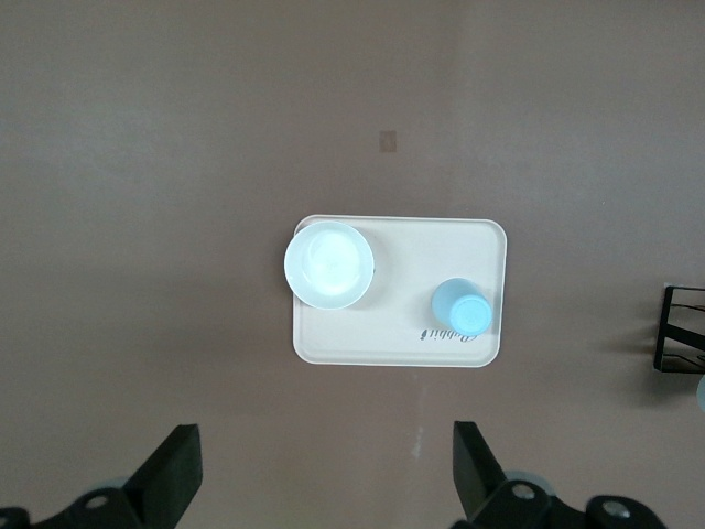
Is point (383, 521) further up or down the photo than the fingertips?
down

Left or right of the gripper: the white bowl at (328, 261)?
left

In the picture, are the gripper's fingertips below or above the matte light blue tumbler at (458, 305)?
below

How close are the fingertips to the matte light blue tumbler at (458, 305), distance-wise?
~40.4 cm

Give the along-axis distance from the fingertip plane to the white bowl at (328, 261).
~44.4 cm

